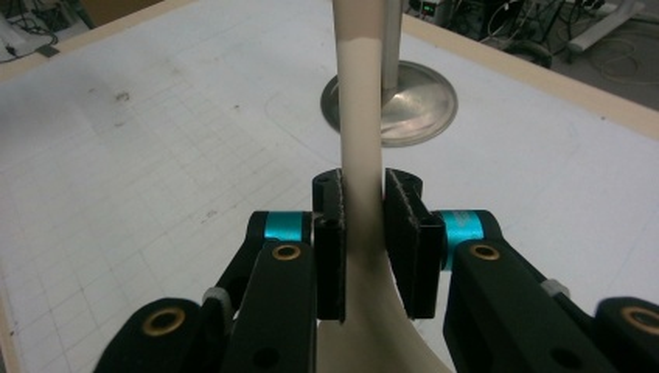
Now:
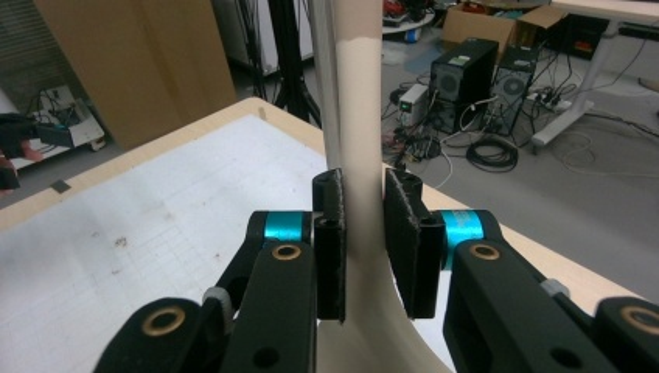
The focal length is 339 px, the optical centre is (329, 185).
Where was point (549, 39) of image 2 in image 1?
out of view
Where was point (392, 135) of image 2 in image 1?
hidden
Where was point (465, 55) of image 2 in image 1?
out of view
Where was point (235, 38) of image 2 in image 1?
out of view
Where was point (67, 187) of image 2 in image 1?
[56, 51]
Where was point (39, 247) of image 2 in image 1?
[30, 103]
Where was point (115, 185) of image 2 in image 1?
[111, 45]
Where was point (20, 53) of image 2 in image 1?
out of view
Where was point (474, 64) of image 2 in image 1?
out of view
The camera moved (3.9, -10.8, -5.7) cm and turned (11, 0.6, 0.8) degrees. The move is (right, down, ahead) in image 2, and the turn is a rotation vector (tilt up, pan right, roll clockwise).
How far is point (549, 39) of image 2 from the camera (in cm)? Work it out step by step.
Same point in image 1: out of view, so can't triangulate
Depth by eye ≈ 235.7 cm
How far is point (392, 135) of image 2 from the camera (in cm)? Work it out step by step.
Same point in image 1: hidden, so can't triangulate
Depth by eye ≈ 176.1 cm
